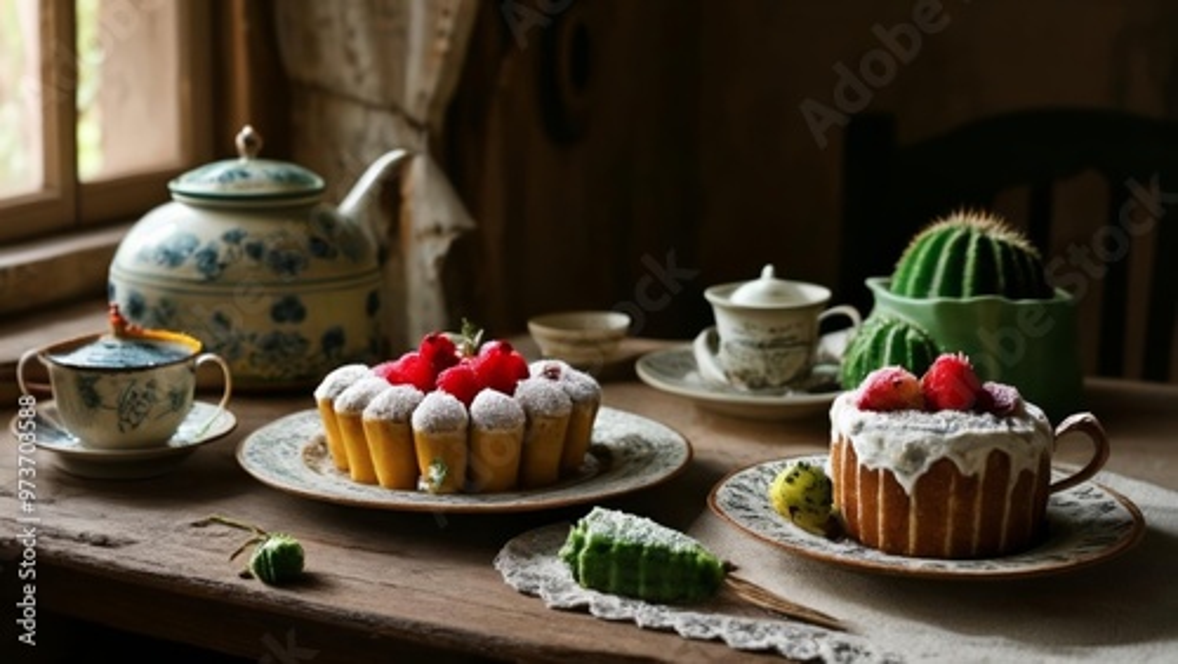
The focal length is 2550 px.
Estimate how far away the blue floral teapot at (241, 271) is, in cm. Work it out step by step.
Edge pixels: (107, 275), (382, 275)
Real size ≈ 17.2 cm
Size in pixels = 382 - 107 = 275 px
Depth = focal length × real size / size in pixels = 2550 × 17.2 / 275 = 159.5 cm
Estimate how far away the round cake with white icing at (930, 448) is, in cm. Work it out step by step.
Edge pixels: (829, 452), (1052, 452)
Real size ≈ 11.1 cm
Size in pixels = 1052 - 829 = 223 px
Depth = focal length × real size / size in pixels = 2550 × 11.1 / 223 = 126.9 cm
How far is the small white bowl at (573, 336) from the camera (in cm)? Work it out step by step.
Edge pixels: (527, 326), (630, 326)
Real size ≈ 6.7 cm
Size in pixels = 630 - 527 = 103 px
Depth = focal length × real size / size in pixels = 2550 × 6.7 / 103 = 165.9 cm
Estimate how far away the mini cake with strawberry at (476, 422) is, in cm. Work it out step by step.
Edge pixels: (317, 408), (600, 408)
Real size ≈ 15.2 cm
Size in pixels = 600 - 317 = 283 px
Depth = focal length × real size / size in pixels = 2550 × 15.2 / 283 = 137.0 cm
